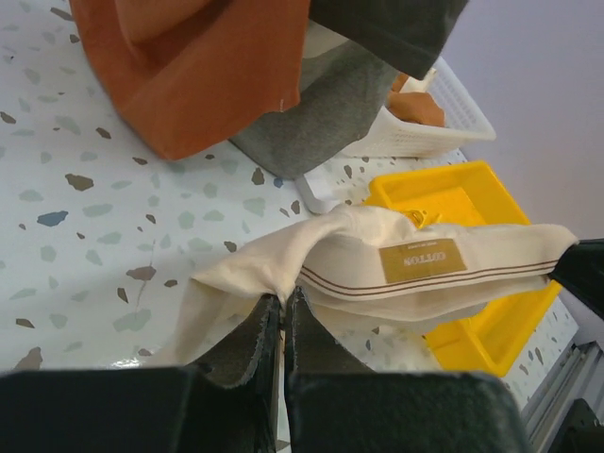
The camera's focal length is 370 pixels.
What distance is point (350, 262) from the camera at?
Approximately 20.8 cm
Between point (159, 192) and point (353, 178), what's closest to the camera?
Point (159, 192)
How much distance separates the camera from point (167, 81)?
Approximately 27.0 cm
Would you say point (430, 145) lies more than 110 cm from where the camera is?
No
Assess if point (502, 351) is at a larger distance from the camera than point (375, 258).
Yes
